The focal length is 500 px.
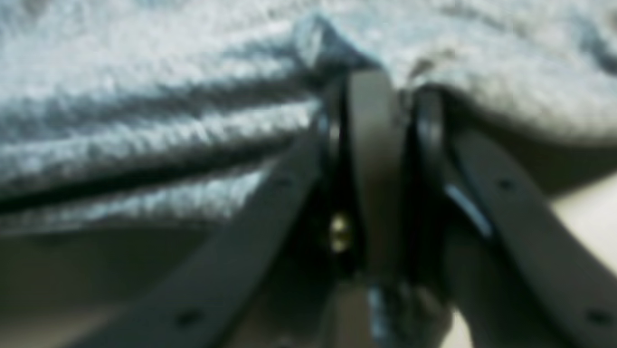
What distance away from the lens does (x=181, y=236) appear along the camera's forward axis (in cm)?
17.0

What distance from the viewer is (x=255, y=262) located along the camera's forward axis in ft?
0.226

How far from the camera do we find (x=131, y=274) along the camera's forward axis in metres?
0.172

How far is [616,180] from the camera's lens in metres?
0.152

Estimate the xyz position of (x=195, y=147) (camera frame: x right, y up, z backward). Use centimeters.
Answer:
(-3.1, 0.8, -15.1)

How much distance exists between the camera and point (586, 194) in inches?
5.98

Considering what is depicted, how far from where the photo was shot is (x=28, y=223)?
0.547 ft

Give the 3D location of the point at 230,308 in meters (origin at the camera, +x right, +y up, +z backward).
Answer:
(-0.009, -0.016, -0.061)

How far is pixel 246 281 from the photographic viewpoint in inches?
2.58

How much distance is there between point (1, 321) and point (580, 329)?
0.183 m

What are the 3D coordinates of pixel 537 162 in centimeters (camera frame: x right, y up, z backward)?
(7.4, 0.3, -15.0)

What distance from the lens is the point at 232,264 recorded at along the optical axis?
0.069m

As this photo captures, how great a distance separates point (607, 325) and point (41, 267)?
17.5 centimetres

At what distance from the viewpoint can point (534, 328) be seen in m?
0.058
